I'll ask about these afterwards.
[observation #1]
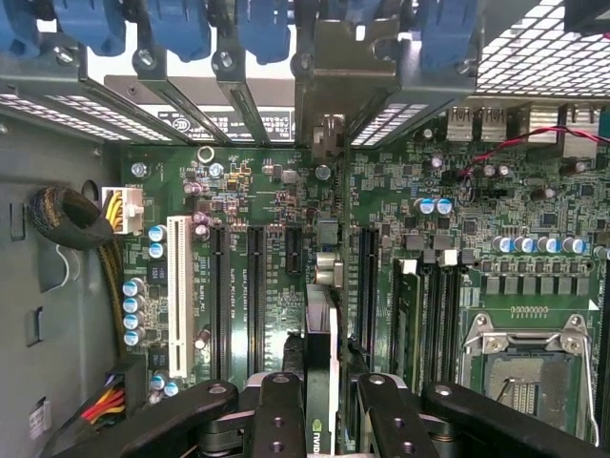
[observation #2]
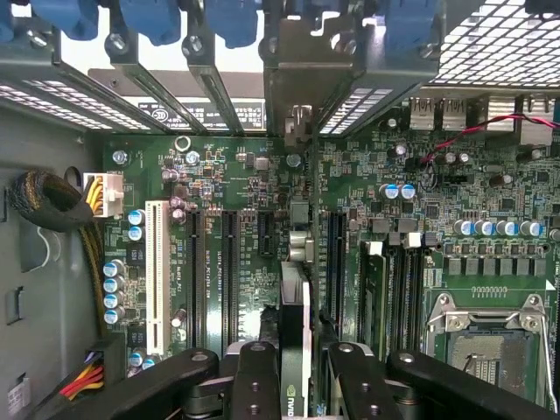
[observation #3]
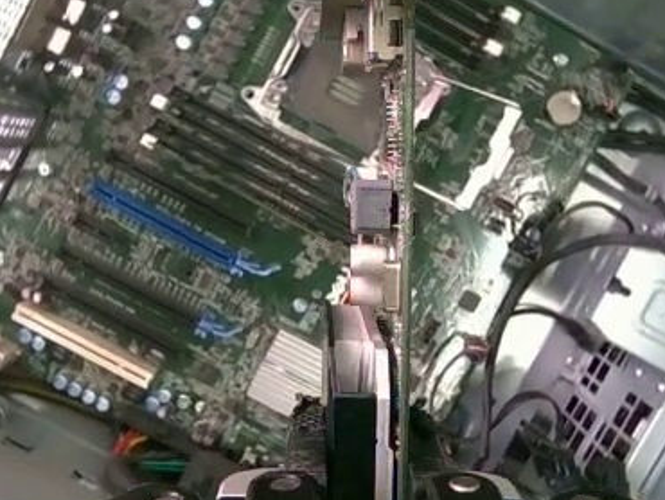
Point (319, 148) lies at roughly 402 millimetres from the camera.
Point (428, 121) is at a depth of 394 millimetres.
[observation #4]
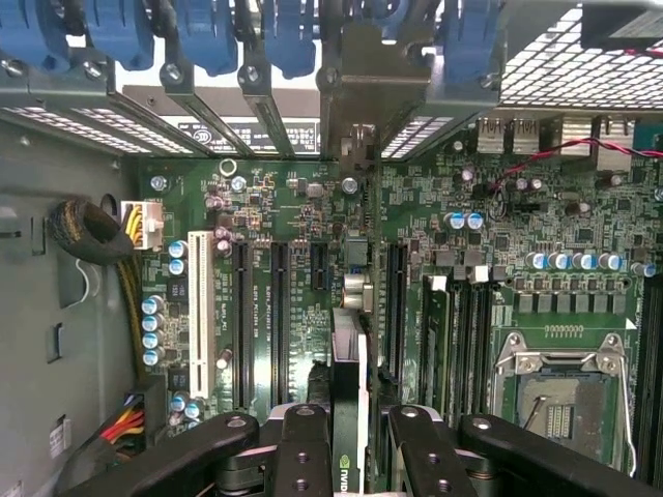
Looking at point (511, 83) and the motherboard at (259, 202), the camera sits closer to point (511, 83).
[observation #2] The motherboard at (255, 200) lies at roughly 202 millimetres from the camera.
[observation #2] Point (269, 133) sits 194 millimetres from the camera.
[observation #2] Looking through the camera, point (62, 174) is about 173 millimetres away.
